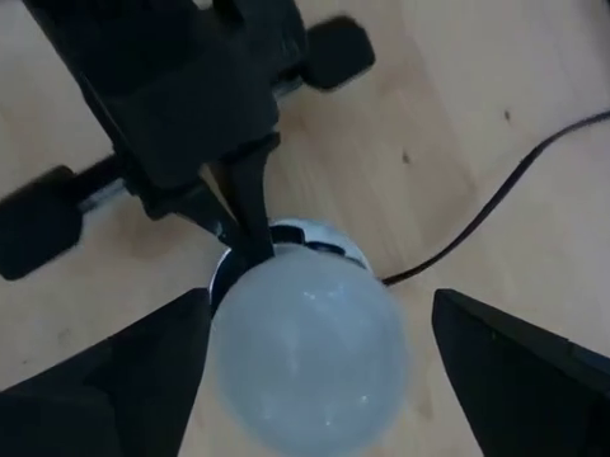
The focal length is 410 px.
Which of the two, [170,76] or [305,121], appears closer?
[170,76]

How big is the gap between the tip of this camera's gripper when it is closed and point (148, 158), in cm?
6.7

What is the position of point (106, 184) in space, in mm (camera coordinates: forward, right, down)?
(170, -85, -19)

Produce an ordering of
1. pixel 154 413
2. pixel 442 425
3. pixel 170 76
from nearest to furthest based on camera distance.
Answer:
pixel 154 413
pixel 170 76
pixel 442 425

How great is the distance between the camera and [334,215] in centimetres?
25.7

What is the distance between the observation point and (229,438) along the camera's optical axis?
0.246 m

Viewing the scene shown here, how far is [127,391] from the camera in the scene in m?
0.061

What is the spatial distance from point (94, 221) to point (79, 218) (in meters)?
0.096

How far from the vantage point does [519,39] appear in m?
0.271

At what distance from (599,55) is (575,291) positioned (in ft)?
0.499

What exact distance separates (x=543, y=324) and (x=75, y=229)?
0.879ft

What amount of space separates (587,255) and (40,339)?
13.52 inches

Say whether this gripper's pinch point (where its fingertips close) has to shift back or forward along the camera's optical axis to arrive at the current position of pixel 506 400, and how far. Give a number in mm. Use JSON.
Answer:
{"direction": "back", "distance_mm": 31}

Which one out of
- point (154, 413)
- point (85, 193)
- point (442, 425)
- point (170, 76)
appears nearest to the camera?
point (154, 413)

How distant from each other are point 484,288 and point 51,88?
0.975 ft

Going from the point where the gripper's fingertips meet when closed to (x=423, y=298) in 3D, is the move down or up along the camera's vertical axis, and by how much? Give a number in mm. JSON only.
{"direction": "down", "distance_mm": 24}

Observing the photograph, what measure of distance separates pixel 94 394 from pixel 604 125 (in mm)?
321

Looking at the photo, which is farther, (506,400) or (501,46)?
(501,46)

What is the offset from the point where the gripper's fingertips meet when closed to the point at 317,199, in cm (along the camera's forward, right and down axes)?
(14.7, 0.3, -3.7)

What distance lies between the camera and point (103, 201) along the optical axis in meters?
0.173

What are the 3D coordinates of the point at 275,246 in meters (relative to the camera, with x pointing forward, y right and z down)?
(0.229, -0.017, 0.010)

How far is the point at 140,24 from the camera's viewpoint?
0.109 m

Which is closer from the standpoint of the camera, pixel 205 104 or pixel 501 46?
pixel 205 104

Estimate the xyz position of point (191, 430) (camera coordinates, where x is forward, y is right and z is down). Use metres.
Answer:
(0.244, -0.069, 0.123)

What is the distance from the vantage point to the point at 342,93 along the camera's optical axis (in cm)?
26.1

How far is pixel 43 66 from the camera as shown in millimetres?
246

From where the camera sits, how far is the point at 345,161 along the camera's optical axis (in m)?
0.259
